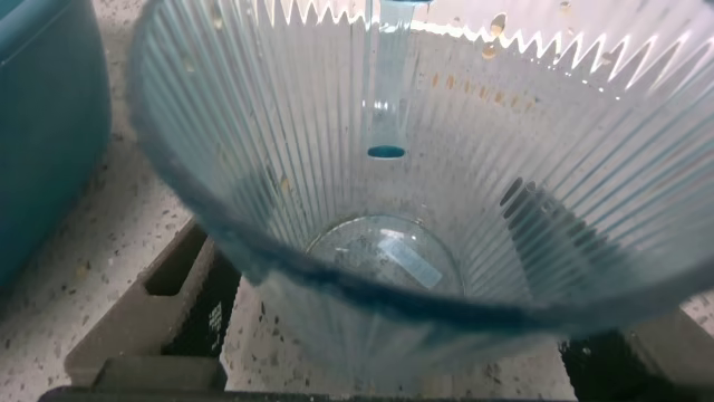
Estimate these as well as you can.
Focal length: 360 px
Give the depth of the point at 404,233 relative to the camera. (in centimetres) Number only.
15.9
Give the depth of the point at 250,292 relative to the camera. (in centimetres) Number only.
13.5
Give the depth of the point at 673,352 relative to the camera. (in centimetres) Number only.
6.5
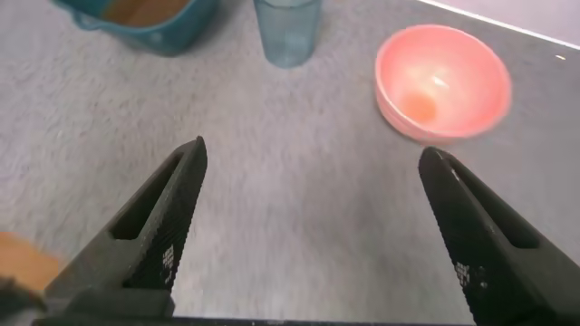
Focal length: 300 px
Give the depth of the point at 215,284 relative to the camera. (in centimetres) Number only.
31.8
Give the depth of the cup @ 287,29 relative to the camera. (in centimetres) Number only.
34.7
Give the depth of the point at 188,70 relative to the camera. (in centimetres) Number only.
42.1
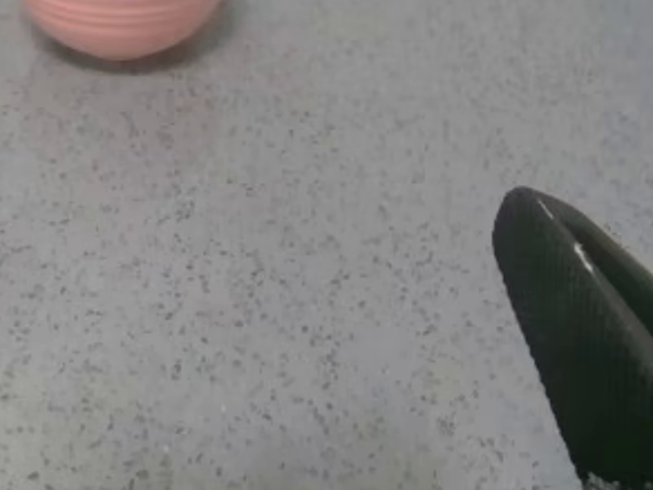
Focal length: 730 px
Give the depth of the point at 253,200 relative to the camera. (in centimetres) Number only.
37.9
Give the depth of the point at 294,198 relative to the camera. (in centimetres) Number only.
38.6
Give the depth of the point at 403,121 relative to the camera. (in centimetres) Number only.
45.0
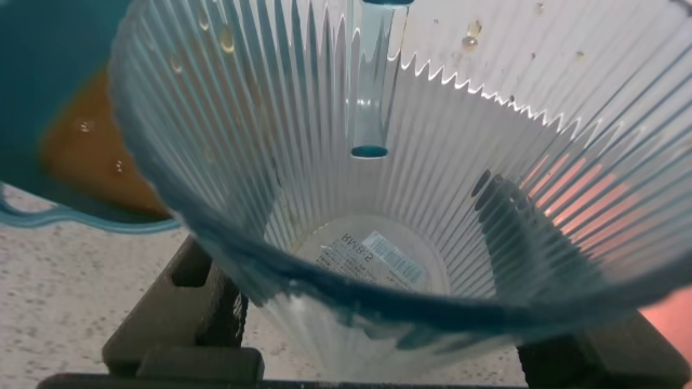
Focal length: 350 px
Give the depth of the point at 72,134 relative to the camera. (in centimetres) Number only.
28.4
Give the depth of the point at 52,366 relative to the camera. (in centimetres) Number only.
23.6
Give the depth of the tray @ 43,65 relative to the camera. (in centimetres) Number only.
26.4
